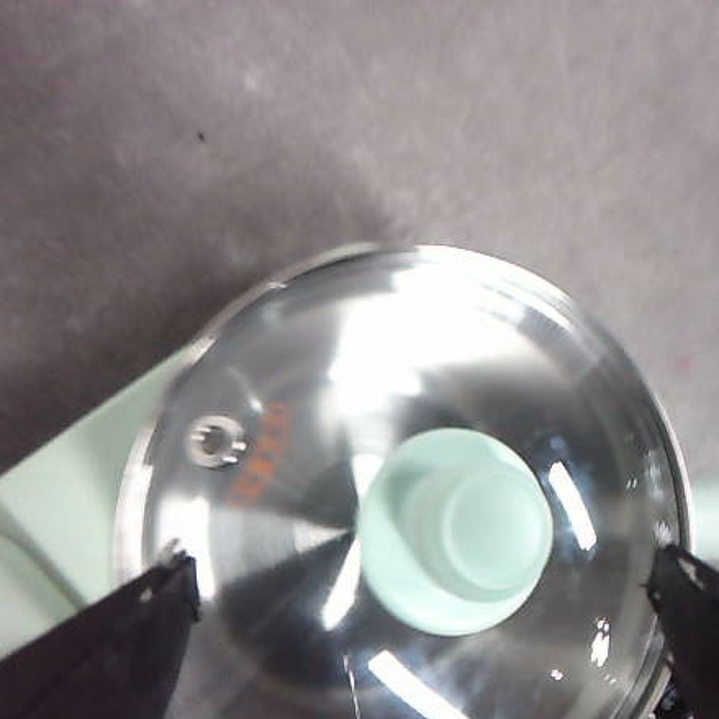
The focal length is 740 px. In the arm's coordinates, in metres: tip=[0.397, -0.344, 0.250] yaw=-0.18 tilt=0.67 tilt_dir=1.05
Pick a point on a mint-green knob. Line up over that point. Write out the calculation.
Mint-green knob: pixel (456, 529)
Going straight down, the gripper lands at: (374, 580)
Offset right in the picture: about 0.014 m
Offset up in the picture: about 0.010 m
Picture right, in the arm's axes = (cos(yaw), sin(yaw)) = (cos(-0.18), sin(-0.18)) = (0.984, -0.179)
Picture up, in the arm's axes = (-sin(yaw), cos(yaw)) = (0.179, 0.984)
Move = offset right * picture right + offset up * picture up = 0.014 * (0.984, -0.179) + 0.010 * (0.179, 0.984) = (0.016, 0.007) m
Goal = tip + move = (0.397, -0.344) + (0.016, 0.007) = (0.413, -0.337) m
Length of the move = sqrt(0.016^2 + 0.007^2) = 0.017 m
Lined up before the move (within 0.02 m)? 0.017 < 0.02, so yes
